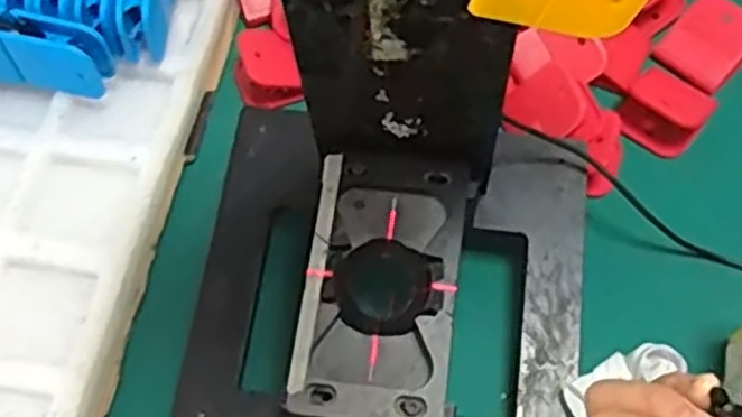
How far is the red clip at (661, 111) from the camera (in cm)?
52.2
